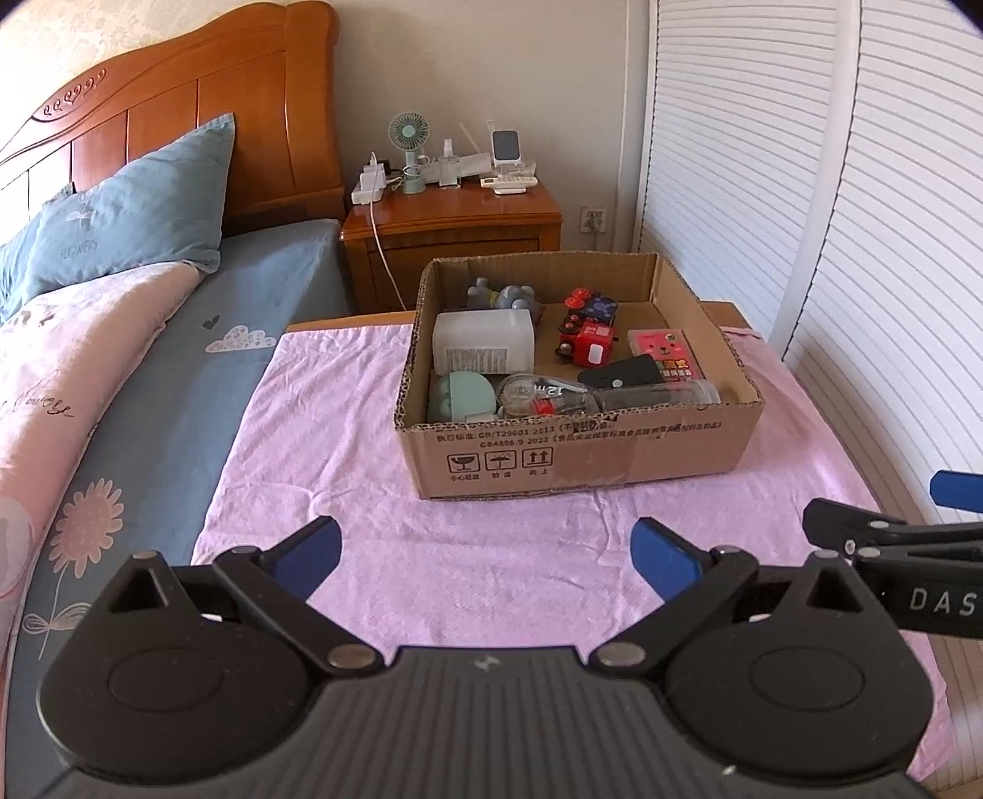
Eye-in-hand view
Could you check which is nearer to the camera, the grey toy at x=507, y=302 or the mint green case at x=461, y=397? the mint green case
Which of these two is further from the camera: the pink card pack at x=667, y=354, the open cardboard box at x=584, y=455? the pink card pack
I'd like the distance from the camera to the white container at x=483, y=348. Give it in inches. 14 in
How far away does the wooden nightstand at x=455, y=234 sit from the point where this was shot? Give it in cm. 91 cm
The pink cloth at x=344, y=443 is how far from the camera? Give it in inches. 15 in
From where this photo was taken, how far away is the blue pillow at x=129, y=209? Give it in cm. 71 cm
